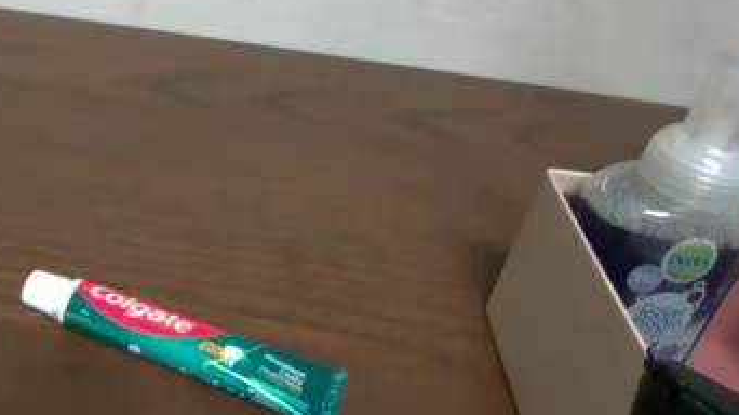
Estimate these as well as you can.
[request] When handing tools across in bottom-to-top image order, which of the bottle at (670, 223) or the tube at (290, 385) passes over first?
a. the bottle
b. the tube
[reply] b. the tube
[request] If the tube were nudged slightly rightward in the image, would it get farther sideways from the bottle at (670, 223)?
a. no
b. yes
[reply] a. no
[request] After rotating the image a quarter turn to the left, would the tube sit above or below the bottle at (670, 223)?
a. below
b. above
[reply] a. below
